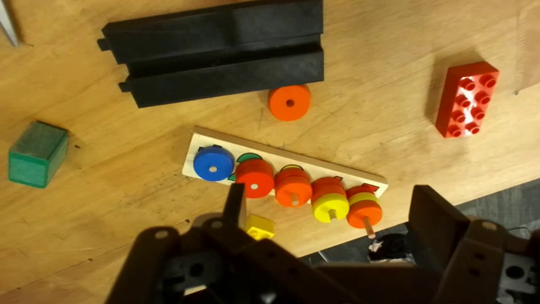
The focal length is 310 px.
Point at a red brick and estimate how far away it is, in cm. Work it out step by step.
Pixel: (468, 101)
Edge pixels: (457, 137), (475, 62)
Span in the image = √((475 − 457)² + (137 − 62)²) = 77 px
Physical span ≈ 6.6 cm
Depth = focal length × physical span / span in the image = 310 × 6.6 / 77 = 26.6 cm
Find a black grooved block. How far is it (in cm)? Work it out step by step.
Pixel: (219, 47)
Edge pixels: (125, 64), (320, 36)
Span in the image = √((320 − 125)² + (64 − 36)²) = 197 px
Physical span ≈ 14.9 cm
Depth = focal length × physical span / span in the image = 310 × 14.9 / 197 = 23.4 cm
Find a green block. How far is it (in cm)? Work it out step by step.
Pixel: (38, 153)
Edge pixels: (27, 185), (46, 123)
Span in the image = √((46 − 27)² + (185 − 123)²) = 65 px
Physical span ≈ 5.4 cm
Depth = focal length × physical span / span in the image = 310 × 5.4 / 65 = 25.8 cm
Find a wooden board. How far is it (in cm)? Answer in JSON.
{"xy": [276, 157], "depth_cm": 30.0}
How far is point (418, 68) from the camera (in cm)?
26.1
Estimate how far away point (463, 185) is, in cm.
36.4
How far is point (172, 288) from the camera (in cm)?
10.9
